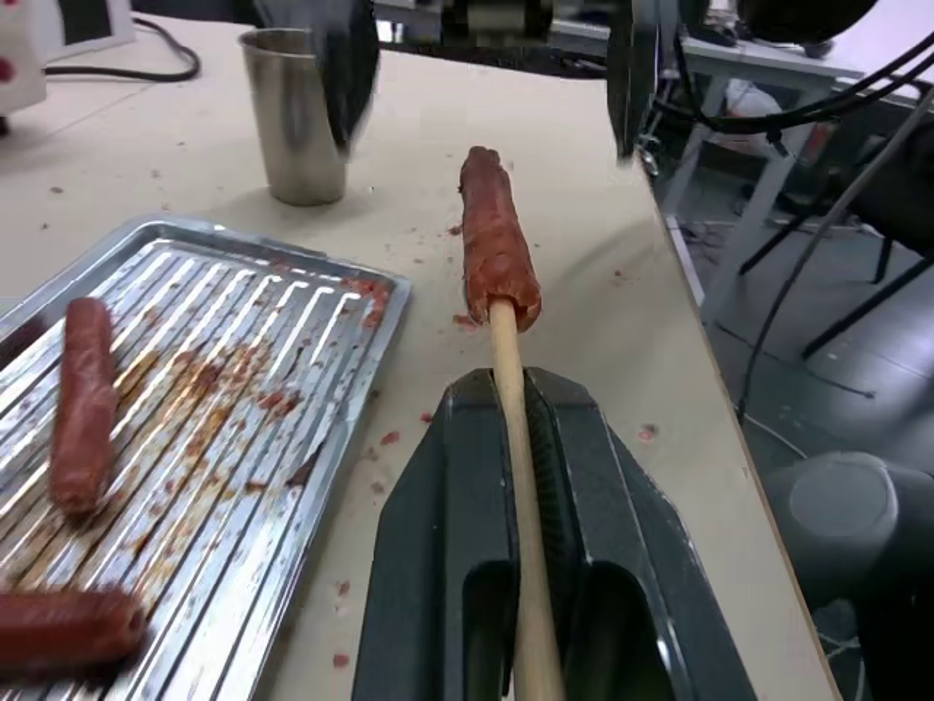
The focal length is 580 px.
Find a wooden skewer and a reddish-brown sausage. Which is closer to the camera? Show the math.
Wooden skewer: pixel (536, 663), depth: about 6.3 cm
Reddish-brown sausage: pixel (50, 628), depth: about 13.4 cm
Comparison: 6.3 < 13.4
Answer: wooden skewer
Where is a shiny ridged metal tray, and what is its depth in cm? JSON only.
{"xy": [251, 342], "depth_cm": 24.1}
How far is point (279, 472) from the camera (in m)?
0.192
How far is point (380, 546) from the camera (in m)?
0.062
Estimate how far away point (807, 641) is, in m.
0.171
